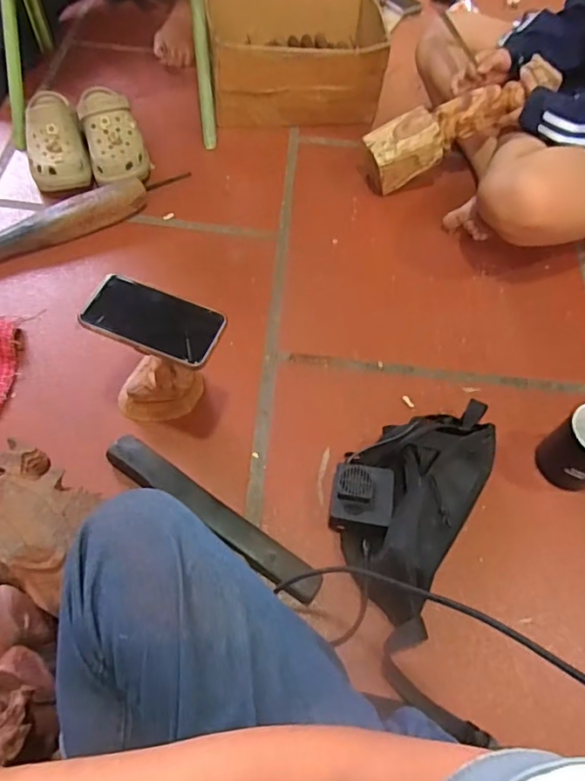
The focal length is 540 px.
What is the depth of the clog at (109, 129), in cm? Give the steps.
Endpoints: (99, 86), (124, 179)
True span: about 17.0 cm
Apparent span = sqrt((124 - 99)^2 + (179 - 86)^2) = 96 px
Depth = focal length * true span / apparent span = 540 * 17.0 / 96 = 95.6 cm
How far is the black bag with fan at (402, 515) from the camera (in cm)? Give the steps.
Endpoints: (484, 403), (392, 623)
True span: about 29.0 cm
Apparent span = sqrt((484 - 392)^2 + (623 - 403)^2) = 238 px
Depth = focal length * true span / apparent span = 540 * 29.0 / 238 = 65.8 cm
